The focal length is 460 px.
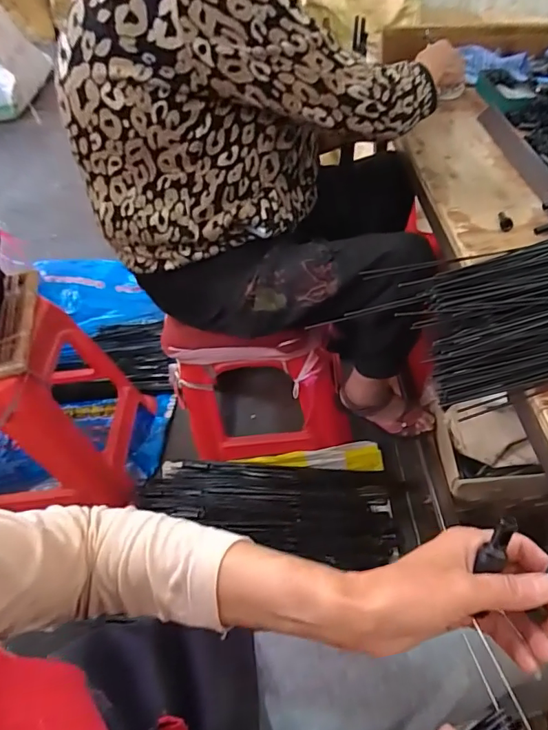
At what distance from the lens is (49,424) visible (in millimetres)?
1044

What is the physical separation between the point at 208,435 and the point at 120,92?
2.464ft

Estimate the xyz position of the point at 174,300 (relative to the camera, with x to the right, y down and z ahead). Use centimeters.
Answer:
(-15.0, -10.6, 85.2)

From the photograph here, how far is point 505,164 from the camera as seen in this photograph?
0.72 metres

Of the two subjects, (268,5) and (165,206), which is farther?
(165,206)

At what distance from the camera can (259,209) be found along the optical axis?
2.459 ft

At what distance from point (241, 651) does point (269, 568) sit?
150mm

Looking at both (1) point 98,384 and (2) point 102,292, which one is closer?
(1) point 98,384

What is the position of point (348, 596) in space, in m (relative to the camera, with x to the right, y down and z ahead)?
(0.049, 0.144, 0.278)

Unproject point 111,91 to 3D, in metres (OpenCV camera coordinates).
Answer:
(-0.196, -0.359, 0.689)

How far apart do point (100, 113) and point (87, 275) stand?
110.9 cm

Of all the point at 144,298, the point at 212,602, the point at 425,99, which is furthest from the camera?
the point at 144,298

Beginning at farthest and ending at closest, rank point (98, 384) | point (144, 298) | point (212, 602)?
1. point (144, 298)
2. point (98, 384)
3. point (212, 602)

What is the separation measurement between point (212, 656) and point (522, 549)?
0.29 meters

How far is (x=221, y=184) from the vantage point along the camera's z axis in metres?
0.75

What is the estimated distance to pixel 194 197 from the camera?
2.458ft

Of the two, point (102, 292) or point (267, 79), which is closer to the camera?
point (267, 79)

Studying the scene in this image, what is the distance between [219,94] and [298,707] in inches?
28.43

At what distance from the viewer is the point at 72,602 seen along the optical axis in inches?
14.44

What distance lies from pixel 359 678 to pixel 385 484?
800 mm

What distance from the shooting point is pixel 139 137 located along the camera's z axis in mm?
713

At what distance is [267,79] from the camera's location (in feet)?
2.13

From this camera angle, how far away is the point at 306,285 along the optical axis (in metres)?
0.76
